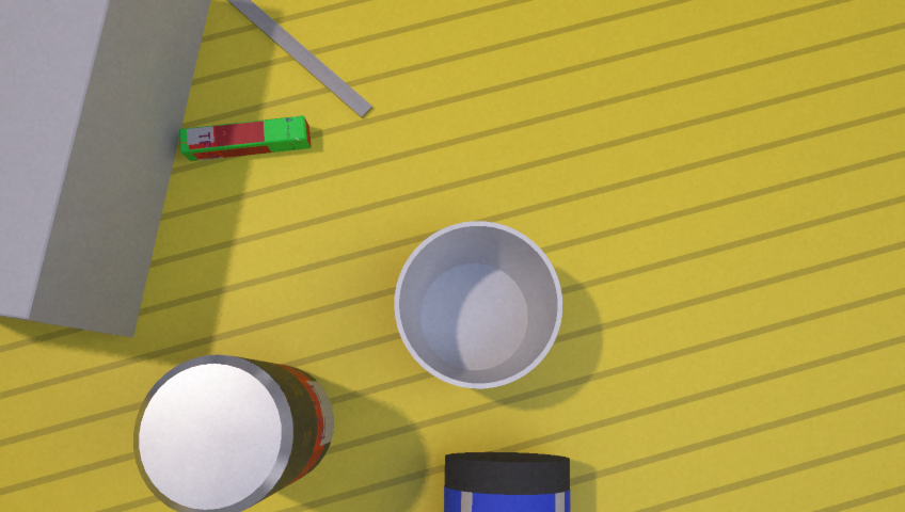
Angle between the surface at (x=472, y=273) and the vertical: 90°
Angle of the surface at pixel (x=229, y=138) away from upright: 90°
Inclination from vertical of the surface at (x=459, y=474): 39°
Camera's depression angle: 80°
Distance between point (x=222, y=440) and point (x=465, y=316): 0.169 m
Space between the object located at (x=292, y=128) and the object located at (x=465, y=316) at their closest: 0.102 m
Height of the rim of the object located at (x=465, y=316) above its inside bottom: 0.064 m
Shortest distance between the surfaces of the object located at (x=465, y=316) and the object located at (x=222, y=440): 0.053 m
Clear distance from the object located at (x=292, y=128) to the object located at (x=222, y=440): 0.126 m
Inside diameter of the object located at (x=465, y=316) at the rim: 0.078 m
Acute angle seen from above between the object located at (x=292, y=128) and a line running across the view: 7°
